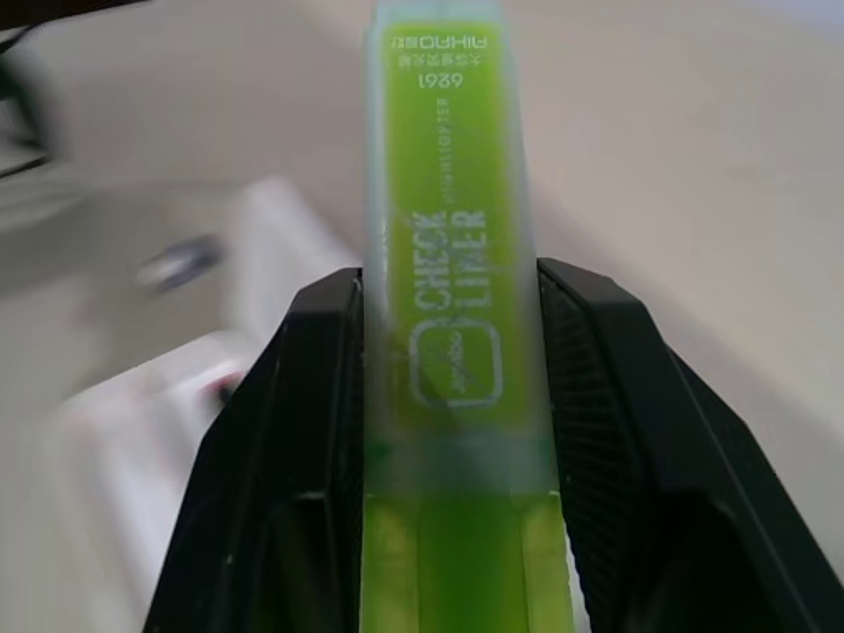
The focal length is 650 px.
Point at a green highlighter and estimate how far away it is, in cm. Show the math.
Pixel: (464, 534)
Endpoints: (366, 316), (539, 316)
Apparent size = 539 − 366 = 173 px
Physical size ≈ 2.3 cm
Depth = focal length × physical size ÷ apparent size = 650 × 2.3 ÷ 173 = 8.6 cm
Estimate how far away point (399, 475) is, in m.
0.081
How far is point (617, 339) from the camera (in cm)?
7.0
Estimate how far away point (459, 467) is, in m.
0.081
